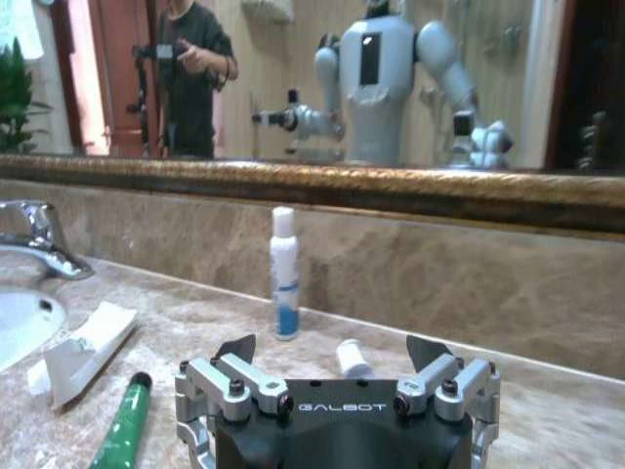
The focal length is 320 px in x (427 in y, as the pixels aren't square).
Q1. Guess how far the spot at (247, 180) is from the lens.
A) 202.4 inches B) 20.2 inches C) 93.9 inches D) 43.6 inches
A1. B

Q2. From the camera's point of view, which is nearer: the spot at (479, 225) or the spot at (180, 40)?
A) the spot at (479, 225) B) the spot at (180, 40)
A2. A

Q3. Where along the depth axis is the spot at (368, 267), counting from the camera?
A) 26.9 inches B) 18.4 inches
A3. B

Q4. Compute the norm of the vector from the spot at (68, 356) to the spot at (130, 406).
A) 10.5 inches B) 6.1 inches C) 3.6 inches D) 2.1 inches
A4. C

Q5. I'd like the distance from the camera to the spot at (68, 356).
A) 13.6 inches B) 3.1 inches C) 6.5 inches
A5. A

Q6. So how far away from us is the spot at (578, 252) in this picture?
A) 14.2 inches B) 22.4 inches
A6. A

